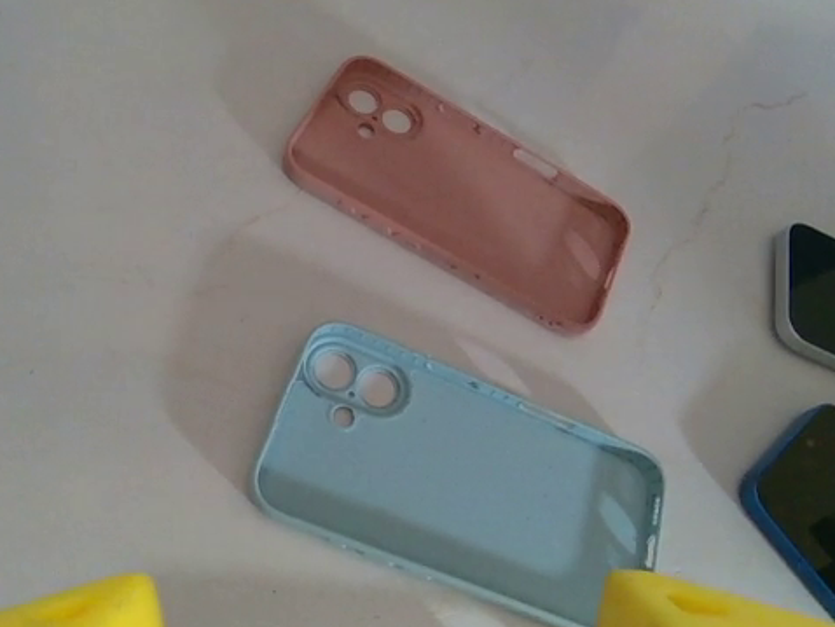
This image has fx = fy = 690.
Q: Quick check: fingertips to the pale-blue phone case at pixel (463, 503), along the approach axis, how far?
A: 5.2 in.
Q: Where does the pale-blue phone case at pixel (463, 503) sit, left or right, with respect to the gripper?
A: Right.
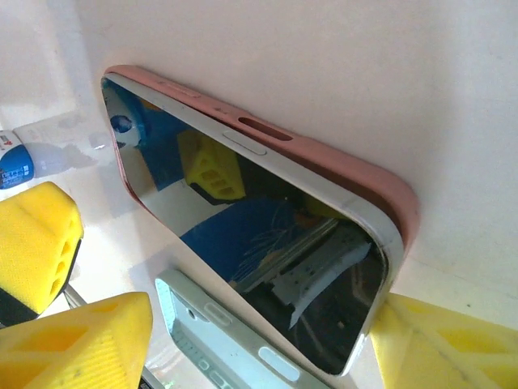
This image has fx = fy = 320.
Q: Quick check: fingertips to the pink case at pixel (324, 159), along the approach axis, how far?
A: 0.6 in.
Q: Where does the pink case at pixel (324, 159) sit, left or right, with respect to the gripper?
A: Right.
